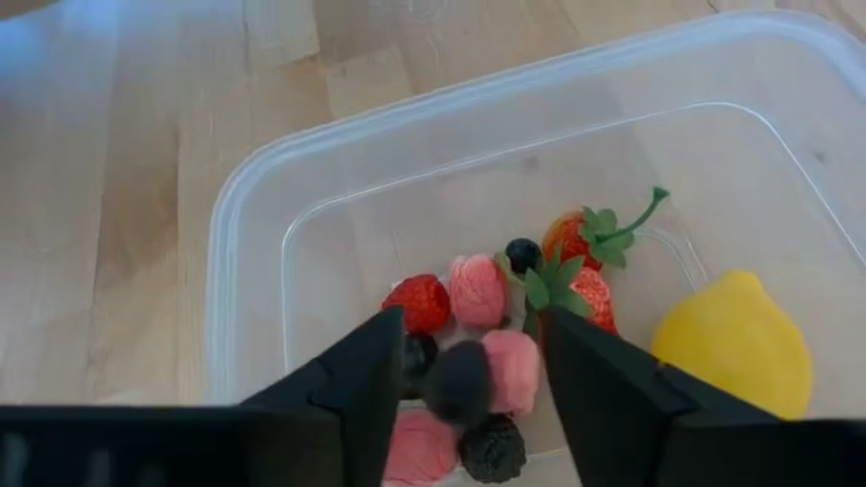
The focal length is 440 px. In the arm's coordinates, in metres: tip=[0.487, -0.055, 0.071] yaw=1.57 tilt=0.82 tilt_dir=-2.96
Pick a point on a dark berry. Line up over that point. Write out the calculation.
Dark berry: pixel (458, 382)
Spot straight below the gripper: (492, 360)
Offset right in the picture ≈ -0.011 m
Offset up in the picture ≈ -0.007 m
Picture right, in the arm's axes = (cos(yaw), sin(yaw)) = (cos(1.57), sin(1.57)) = (0.001, 1.000)
Picture up, in the arm's axes = (-sin(yaw), cos(yaw)) = (-1.000, 0.001)
Move = offset right × picture right + offset up × picture up = -0.011 × (0.001, 1.000) + (-0.007) × (-1.000, 0.001) = (0.007, -0.011) m
New position = tip + move = (0.487, -0.055) + (0.007, -0.011) = (0.494, -0.066) m
Distance to move = √(0.007² + (-0.011)²) = 0.013 m
Lined up to begin with (within 0.02 m)? 0.013 < 0.02, so yes
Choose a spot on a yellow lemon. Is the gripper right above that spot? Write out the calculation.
Yellow lemon: pixel (738, 337)
Spot straight below the gripper: (492, 360)
Offset right in the picture ≈ 0.076 m
Offset up in the picture ≈ 0.003 m
Picture right, in the arm's axes = (cos(yaw), sin(yaw)) = (cos(1.57), sin(1.57)) = (0.001, 1.000)
Picture up, in the arm's axes = (-sin(yaw), cos(yaw)) = (-1.000, 0.001)
Move = offset right × picture right + offset up × picture up = 0.076 × (0.001, 1.000) + 0.003 × (-1.000, 0.001) = (-0.003, 0.076) m
New position = tip + move = (0.487, -0.055) + (-0.003, 0.076) = (0.484, 0.021) m
Distance to move = √((-0.003)² + 0.076²) = 0.076 m
Lined up (within 0.02 m)? 0.076 ≥ 0.02, so no
